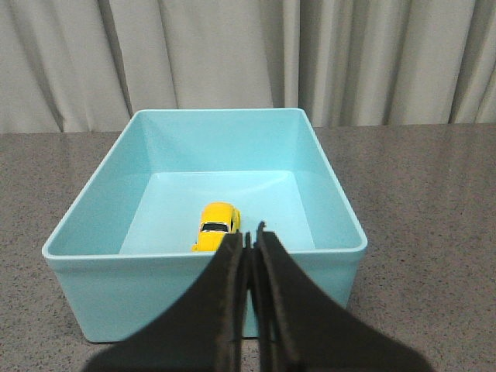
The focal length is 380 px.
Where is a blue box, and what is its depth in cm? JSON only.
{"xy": [122, 261], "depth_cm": 27.0}
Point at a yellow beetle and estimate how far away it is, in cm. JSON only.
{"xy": [221, 218], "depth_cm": 41.3}
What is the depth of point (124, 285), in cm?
28.5
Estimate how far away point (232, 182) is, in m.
0.560
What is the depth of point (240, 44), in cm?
67.4
